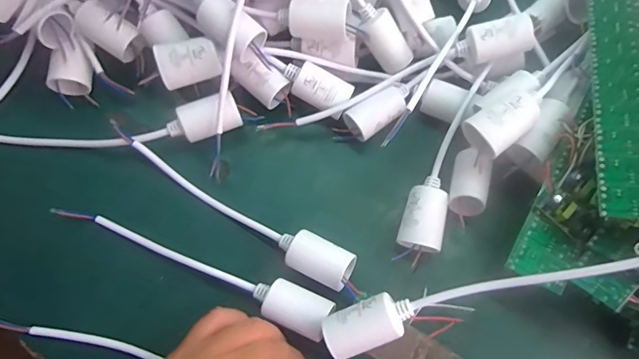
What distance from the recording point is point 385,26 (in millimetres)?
347

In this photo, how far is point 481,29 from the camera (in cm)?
32.7

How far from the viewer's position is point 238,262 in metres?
0.409

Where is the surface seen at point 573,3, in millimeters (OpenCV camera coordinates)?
(199, -138, 350)

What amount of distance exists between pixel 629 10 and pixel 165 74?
333 mm

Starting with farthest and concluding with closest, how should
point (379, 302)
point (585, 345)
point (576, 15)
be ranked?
point (576, 15)
point (585, 345)
point (379, 302)

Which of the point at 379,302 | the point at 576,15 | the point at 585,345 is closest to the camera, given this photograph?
the point at 379,302

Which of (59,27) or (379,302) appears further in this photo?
(59,27)

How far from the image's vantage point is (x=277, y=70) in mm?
357

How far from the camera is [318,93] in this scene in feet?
1.157

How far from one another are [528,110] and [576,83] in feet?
0.209

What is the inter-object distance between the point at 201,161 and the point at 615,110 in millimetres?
290

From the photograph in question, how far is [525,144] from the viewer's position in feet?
1.010

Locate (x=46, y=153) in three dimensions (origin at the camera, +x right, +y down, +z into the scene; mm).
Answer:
(-218, -20, 389)

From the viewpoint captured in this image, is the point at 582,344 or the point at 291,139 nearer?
the point at 582,344

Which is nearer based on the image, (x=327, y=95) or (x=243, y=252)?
(x=327, y=95)

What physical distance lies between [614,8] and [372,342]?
28.7 centimetres

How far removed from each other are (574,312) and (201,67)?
0.319 meters

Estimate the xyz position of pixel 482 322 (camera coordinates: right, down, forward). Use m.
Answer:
(0.115, 0.101, 0.307)

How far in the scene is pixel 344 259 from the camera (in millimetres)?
301

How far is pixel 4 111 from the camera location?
0.393m

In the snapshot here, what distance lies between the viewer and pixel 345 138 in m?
0.367

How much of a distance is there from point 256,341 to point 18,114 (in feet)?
0.940
